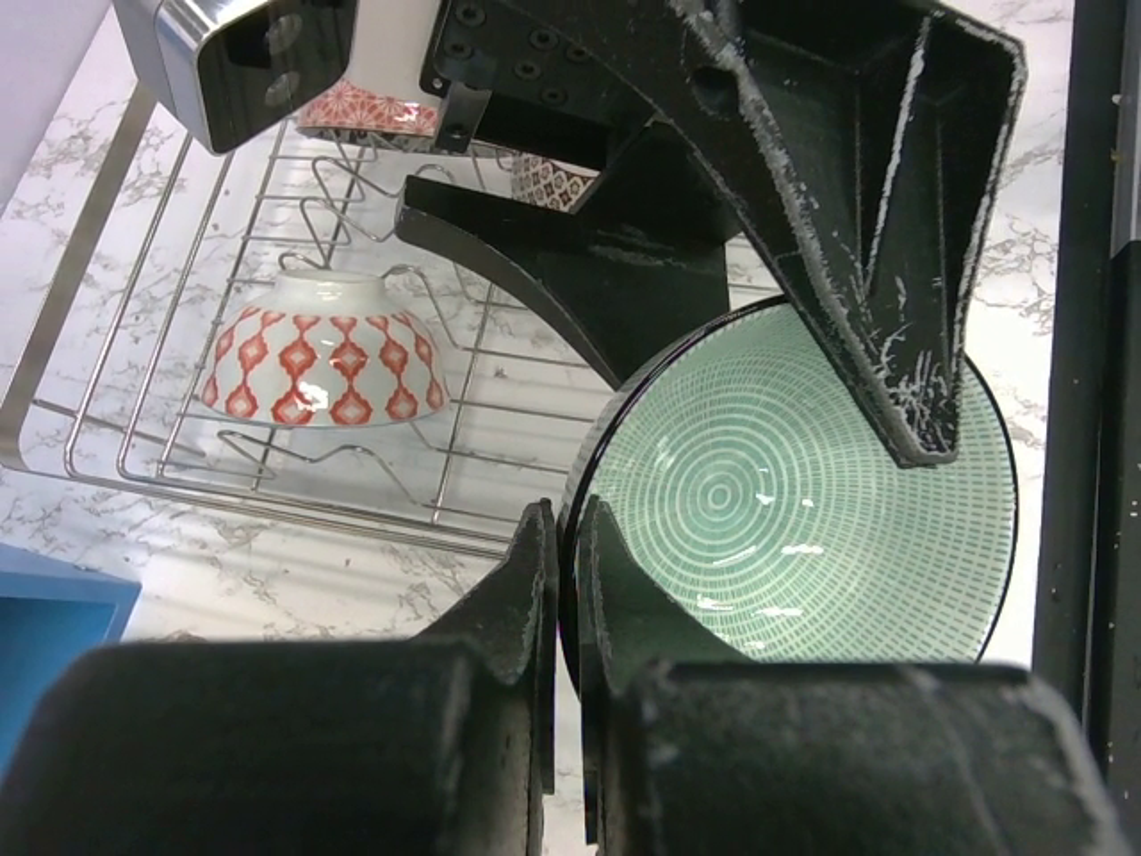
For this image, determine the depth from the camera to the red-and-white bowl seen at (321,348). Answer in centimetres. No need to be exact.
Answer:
Estimated at 29 cm.
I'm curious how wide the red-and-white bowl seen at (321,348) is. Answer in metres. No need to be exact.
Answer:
My estimate is 0.10 m.
